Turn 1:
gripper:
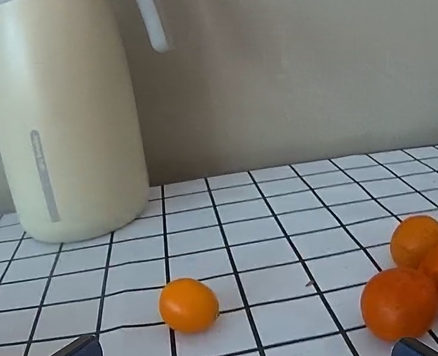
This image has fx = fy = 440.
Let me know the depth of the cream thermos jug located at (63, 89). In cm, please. Approx. 33.9 cm
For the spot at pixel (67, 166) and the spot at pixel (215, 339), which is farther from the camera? The spot at pixel (67, 166)
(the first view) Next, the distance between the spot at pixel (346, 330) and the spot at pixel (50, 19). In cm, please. Approx. 31.0 cm
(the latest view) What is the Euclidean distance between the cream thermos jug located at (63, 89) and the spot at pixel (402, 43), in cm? Approx. 39.6 cm
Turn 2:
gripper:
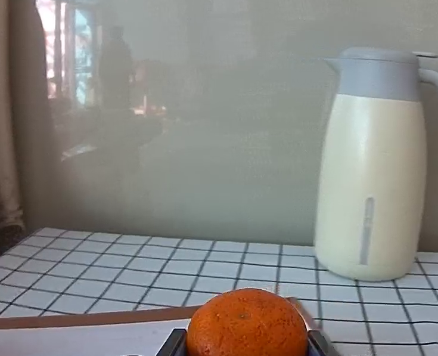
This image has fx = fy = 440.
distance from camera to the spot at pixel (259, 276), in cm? Approx. 52.3 cm
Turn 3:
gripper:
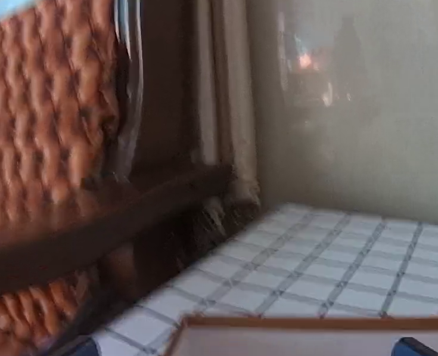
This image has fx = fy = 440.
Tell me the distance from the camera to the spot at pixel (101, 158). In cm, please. Approx. 54.1 cm
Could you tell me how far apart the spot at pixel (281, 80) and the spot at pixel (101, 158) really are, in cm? Approx. 27.8 cm
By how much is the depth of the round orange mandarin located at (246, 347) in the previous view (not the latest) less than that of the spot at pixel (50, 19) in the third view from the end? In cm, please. 20.3 cm
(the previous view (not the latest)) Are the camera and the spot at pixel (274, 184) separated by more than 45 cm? Yes
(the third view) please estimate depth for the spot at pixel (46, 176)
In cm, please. Approx. 56.8 cm
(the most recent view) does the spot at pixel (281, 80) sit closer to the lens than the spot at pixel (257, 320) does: No
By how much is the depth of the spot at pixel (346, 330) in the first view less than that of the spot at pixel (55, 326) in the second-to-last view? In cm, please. 10.1 cm
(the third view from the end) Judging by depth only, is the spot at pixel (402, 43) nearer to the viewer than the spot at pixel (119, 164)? No
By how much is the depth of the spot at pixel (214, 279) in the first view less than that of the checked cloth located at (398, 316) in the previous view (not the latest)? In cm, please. 12.1 cm
